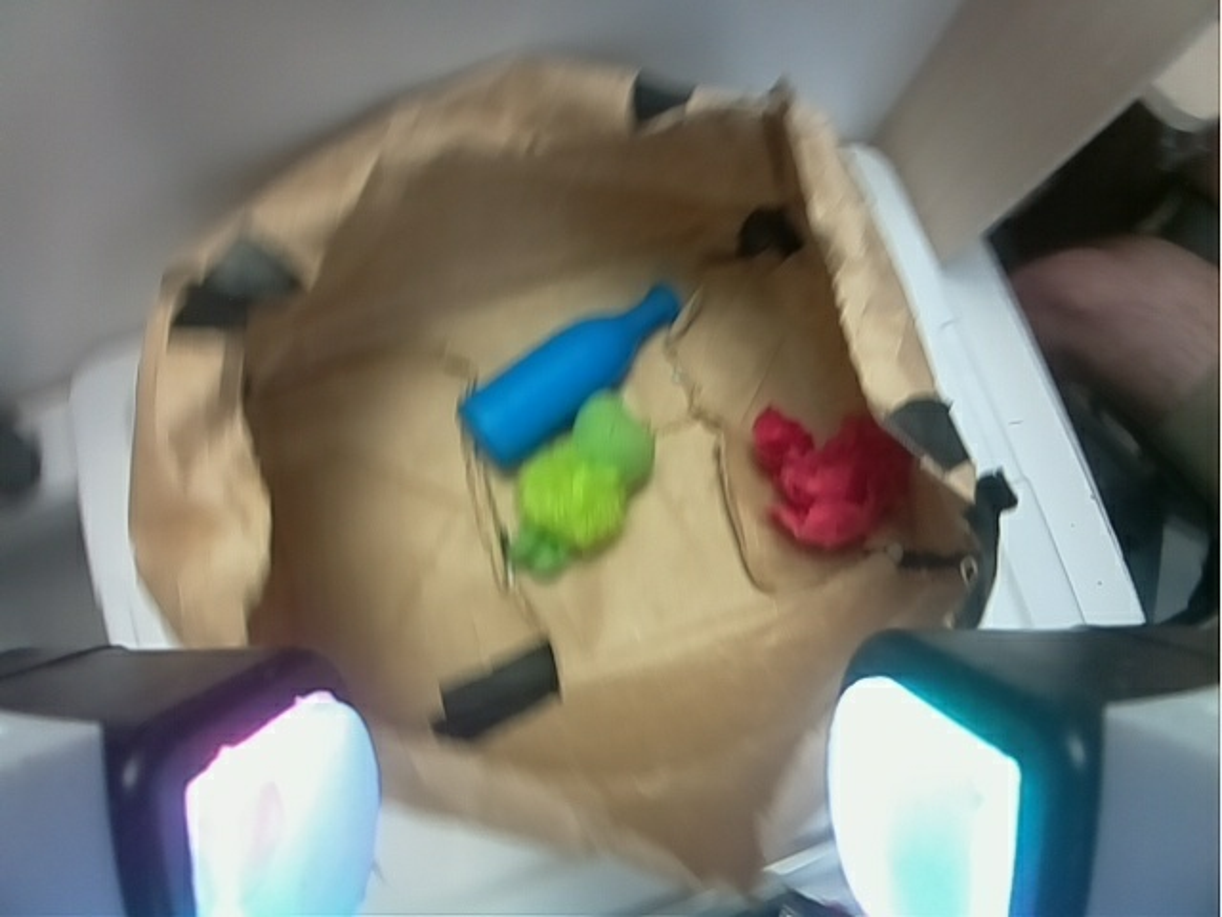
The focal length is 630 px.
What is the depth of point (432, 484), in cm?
27.8
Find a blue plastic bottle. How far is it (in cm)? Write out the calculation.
Pixel: (516, 411)
Edges: (552, 336), (593, 392)
Apparent size = √((593 - 552)² + (392 - 336)²) = 69 px
Physical size ≈ 2.9 cm
Depth = focal length × physical size / apparent size = 630 × 2.9 / 69 = 26.5 cm
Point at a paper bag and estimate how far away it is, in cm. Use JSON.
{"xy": [631, 707], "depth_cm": 25.6}
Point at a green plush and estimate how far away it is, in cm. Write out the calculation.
Pixel: (575, 488)
Edges: (513, 560), (643, 426)
Apparent size = √((643 - 513)² + (560 - 426)²) = 187 px
Physical size ≈ 7.8 cm
Depth = focal length × physical size / apparent size = 630 × 7.8 / 187 = 26.3 cm
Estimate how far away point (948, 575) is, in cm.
20.8
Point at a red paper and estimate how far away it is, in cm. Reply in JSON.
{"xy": [837, 488], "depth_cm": 24.5}
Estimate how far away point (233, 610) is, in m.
0.15
